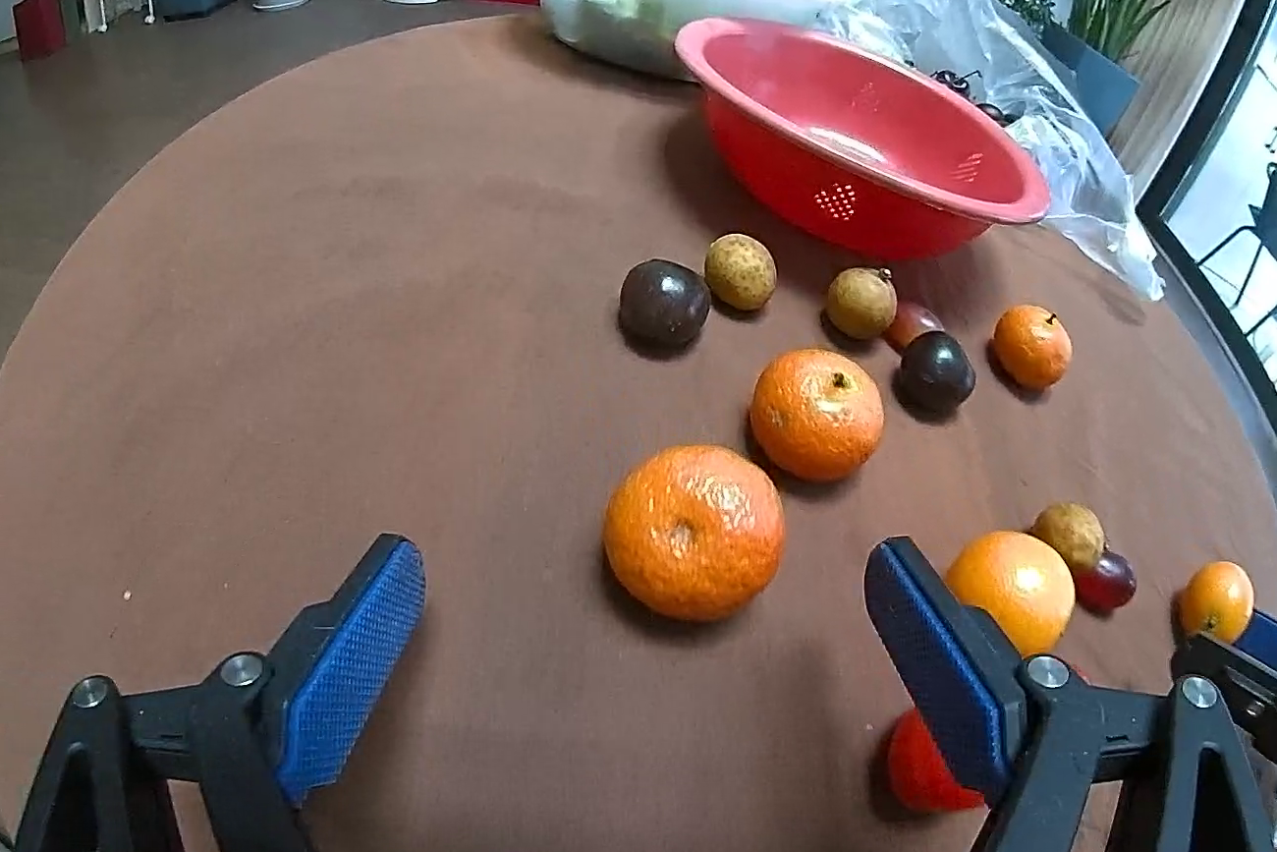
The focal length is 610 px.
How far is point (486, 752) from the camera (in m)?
0.110
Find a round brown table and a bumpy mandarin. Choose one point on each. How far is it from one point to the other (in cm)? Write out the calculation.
Round brown table: at (291, 338), depth ~ 17.0 cm
Bumpy mandarin: at (692, 530), depth ~ 12.2 cm
Offset in the image plane ~ 13.0 cm
Depth offset = 17.0 - 12.2 = 4.8 cm
Straight-line distance = sqrt(offset in the image plane**2 + depth offset**2) = sqrt(13.0**2 + 4.8**2) = 13.9 cm
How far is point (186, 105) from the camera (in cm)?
112.9
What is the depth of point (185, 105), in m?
1.133
